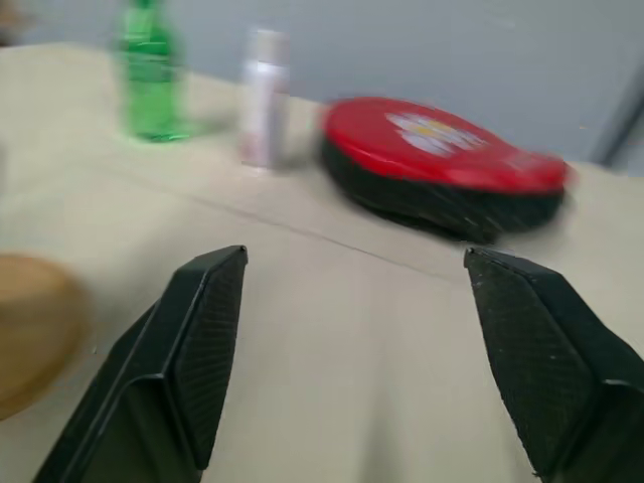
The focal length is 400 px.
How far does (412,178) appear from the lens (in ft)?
1.05

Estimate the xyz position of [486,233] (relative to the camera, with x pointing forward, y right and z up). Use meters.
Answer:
(0.330, 0.142, 0.006)

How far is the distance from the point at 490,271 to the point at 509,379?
0.93 inches

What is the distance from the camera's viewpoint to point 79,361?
198mm

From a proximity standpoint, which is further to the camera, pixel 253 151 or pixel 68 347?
pixel 253 151

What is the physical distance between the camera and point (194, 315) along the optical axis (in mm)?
66

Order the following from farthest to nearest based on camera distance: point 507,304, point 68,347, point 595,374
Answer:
point 68,347 > point 507,304 > point 595,374

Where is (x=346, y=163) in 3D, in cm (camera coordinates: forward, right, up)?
(34.4, 2.6, 6.7)

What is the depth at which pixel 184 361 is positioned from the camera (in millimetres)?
60

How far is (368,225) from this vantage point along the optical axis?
37.0 cm

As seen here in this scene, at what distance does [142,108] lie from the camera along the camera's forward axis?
400 mm

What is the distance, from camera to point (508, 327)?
0.08m

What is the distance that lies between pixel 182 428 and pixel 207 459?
0.043 feet

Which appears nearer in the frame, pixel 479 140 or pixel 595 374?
pixel 595 374

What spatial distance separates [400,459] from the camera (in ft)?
0.56

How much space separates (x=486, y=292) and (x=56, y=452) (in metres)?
0.09

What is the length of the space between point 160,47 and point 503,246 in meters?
0.39

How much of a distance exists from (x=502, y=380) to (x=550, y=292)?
0.90 inches

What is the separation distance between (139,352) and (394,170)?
289 mm

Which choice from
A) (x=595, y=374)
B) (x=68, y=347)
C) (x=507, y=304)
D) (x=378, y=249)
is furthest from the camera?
(x=378, y=249)

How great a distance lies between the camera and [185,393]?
60 millimetres

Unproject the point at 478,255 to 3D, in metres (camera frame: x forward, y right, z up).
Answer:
(0.096, 0.039, -0.003)

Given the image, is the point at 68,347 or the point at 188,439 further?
the point at 68,347
